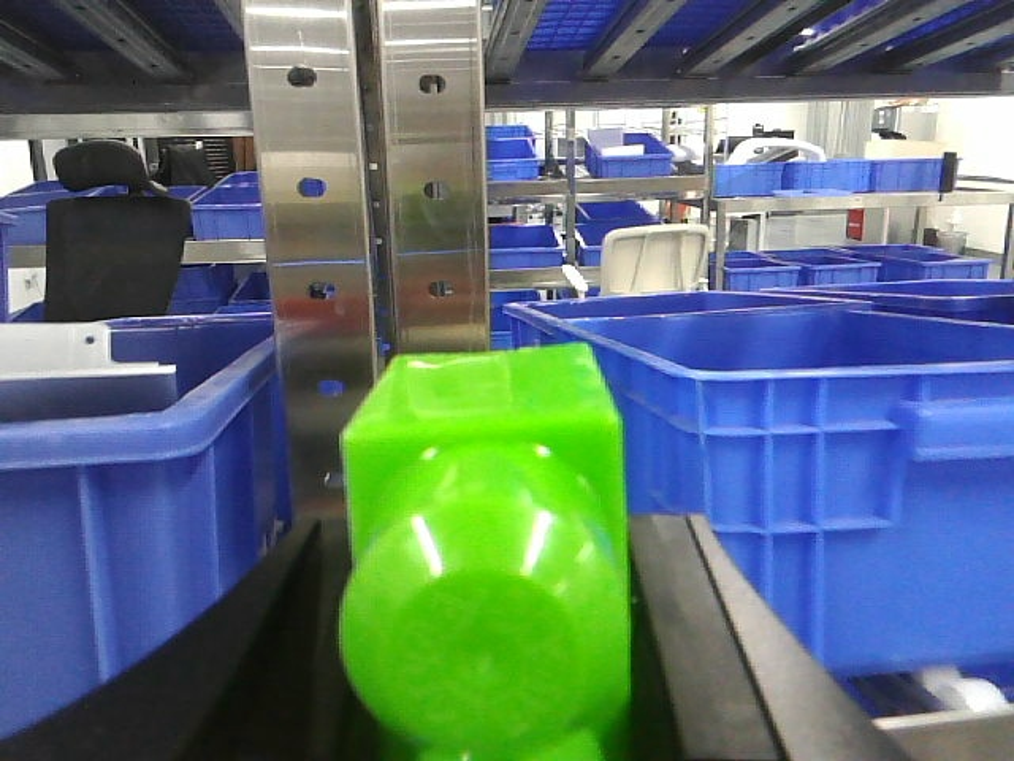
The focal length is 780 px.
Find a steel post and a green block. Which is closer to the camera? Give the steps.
Steel post: pixel (419, 238), depth ≈ 35.8 cm
Green block: pixel (485, 460), depth ≈ 8.8 cm
Depths: 8.8 < 35.8
Answer: green block
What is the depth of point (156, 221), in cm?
251.5
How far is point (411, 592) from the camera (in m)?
0.077
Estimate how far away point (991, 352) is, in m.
0.642
